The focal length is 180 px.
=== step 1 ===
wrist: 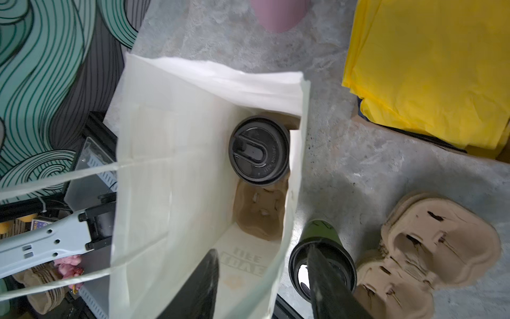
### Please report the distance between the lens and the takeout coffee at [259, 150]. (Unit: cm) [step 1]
Approx. 22.5 centimetres

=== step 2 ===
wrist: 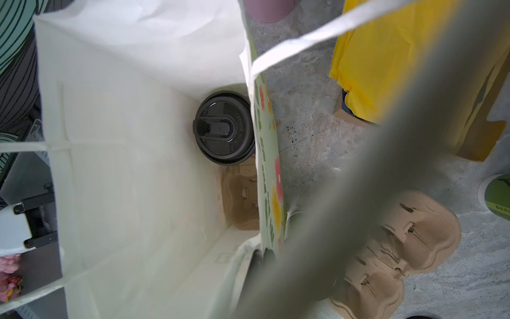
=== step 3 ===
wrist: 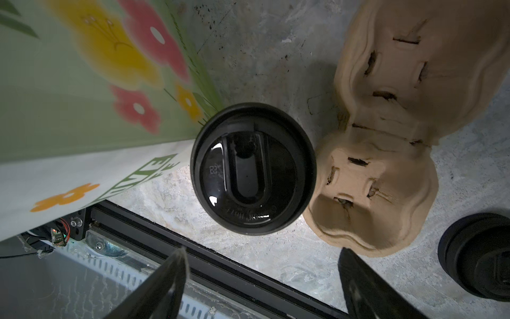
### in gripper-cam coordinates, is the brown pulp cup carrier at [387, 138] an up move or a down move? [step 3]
Up

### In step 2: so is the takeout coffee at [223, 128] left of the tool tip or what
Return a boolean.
True

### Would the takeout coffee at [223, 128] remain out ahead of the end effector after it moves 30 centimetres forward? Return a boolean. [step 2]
False

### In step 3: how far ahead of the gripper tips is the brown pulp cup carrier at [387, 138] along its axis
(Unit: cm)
Approx. 7.7 centimetres

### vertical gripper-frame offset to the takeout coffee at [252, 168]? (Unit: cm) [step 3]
Up: 3.1 centimetres

